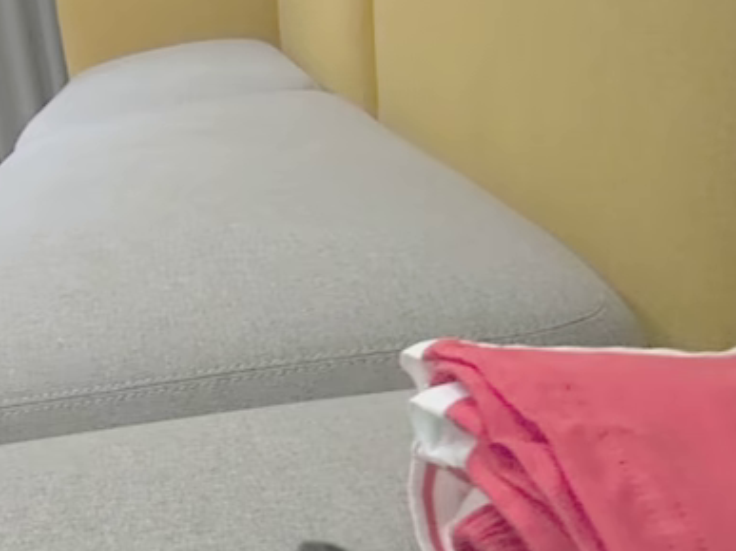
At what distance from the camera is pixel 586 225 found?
2.595ft

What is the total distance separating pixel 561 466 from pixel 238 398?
39.3cm

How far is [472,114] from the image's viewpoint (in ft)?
3.570

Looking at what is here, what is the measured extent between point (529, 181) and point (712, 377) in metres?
0.681

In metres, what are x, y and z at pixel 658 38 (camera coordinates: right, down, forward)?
(0.167, -0.136, 0.686)

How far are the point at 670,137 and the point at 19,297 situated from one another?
0.426m

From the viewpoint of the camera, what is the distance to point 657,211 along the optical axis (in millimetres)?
690

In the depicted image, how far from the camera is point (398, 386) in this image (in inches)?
23.20

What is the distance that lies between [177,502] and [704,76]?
43.6cm

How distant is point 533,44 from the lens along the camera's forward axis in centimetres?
90.3

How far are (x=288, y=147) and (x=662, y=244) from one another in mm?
474

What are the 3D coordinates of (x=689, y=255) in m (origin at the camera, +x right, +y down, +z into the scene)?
(0.186, -0.006, 0.658)

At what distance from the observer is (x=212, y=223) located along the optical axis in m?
0.770

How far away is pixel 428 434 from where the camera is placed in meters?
0.241

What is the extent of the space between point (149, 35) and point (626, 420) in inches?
106.58

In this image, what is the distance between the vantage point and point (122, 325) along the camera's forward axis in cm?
60.7

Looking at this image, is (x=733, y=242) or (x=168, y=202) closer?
(x=733, y=242)

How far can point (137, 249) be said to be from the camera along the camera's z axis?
0.716m

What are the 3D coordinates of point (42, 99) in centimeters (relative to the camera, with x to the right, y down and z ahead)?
(-118.8, -67.6, 354.0)
